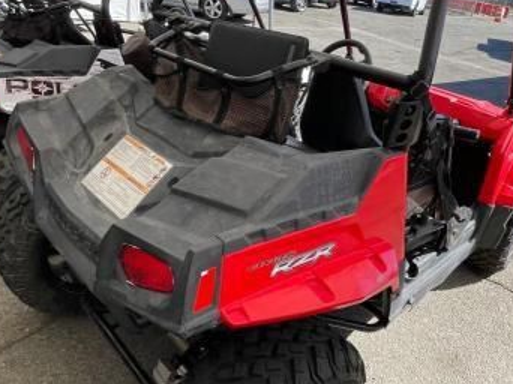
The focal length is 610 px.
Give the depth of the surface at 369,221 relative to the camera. Its depth is about 2.48 metres.
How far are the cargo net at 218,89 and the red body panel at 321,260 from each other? I'd say 0.87 metres.
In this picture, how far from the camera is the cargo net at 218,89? About 2.62 metres.
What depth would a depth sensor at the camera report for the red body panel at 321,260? Looks like 2.32 metres.
